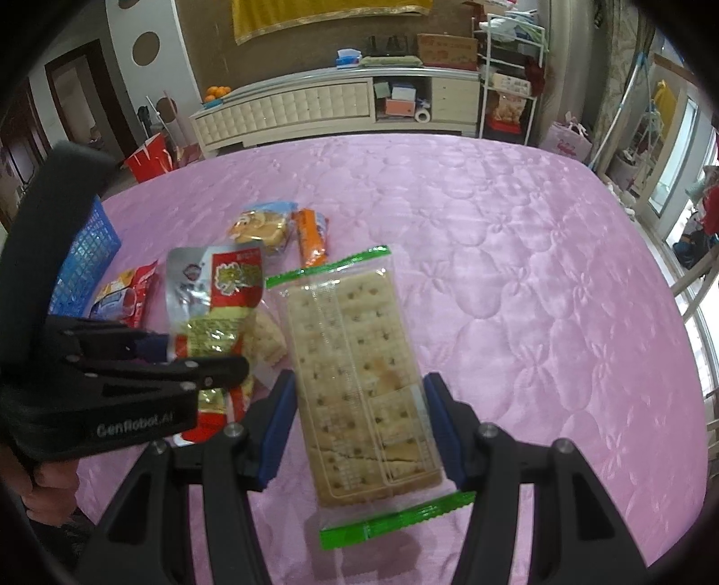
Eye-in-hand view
- Answer this for the image: the surface at [494, 257] closer to the camera than the surface at [552, 362]?
(A) Yes (B) No
- B
- Answer this for the image: the surface at [303, 357] closer to the camera than the surface at [274, 127]?
(A) Yes (B) No
- A
- Answer this for the image: the surface at [503, 173] closer to the camera than the surface at [335, 80]?
(A) Yes (B) No
- A
- depth from camera for the surface at [516, 153]
(A) 0.186 m (B) 0.325 m
- B
- The surface at [503, 173] and the surface at [303, 357]: distance?
(A) 0.198 m (B) 0.335 m (C) 0.070 m (D) 0.117 m
- B
